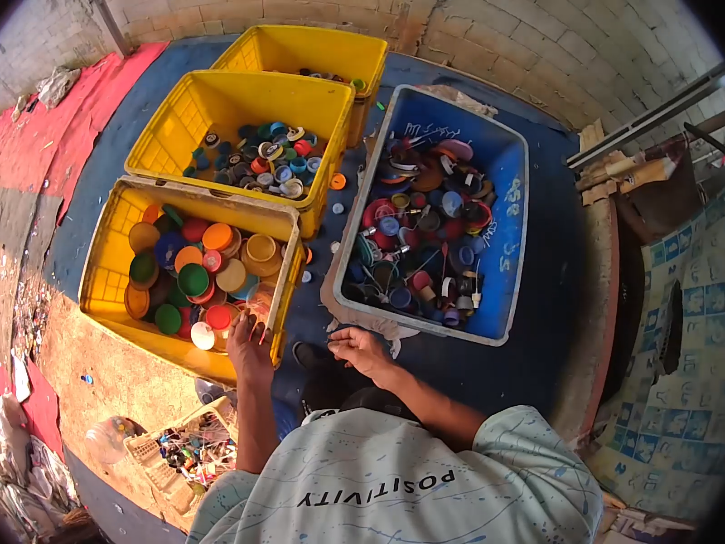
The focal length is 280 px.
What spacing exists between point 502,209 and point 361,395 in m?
0.657

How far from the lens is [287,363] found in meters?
1.277

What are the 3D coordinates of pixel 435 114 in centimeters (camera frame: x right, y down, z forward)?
(22.8, -48.5, 73.7)

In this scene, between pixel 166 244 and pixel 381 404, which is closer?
pixel 381 404

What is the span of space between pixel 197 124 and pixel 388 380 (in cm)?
109.1

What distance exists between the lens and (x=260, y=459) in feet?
1.127

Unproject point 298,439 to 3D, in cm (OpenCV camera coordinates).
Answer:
(-9.4, 25.0, 35.2)

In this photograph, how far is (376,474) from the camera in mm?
245

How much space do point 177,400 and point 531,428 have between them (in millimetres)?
1640

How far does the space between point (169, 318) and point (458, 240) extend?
94.8 centimetres

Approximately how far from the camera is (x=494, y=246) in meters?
0.765

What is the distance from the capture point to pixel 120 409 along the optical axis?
3.772 feet

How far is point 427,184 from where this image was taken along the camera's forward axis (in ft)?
2.769

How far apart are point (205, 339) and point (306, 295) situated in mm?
689

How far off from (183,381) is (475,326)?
4.912 feet

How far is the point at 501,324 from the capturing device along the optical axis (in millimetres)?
603

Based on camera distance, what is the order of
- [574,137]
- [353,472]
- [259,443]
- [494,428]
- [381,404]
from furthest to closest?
1. [574,137]
2. [381,404]
3. [259,443]
4. [494,428]
5. [353,472]

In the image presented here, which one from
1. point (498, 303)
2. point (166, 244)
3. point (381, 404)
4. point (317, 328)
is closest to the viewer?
point (381, 404)

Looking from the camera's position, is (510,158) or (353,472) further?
(510,158)

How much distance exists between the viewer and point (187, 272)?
0.685 m

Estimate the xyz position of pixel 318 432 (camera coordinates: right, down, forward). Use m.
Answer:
(-0.063, 0.237, 0.359)

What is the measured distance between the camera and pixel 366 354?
442 millimetres

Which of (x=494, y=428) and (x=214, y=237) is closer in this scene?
(x=494, y=428)
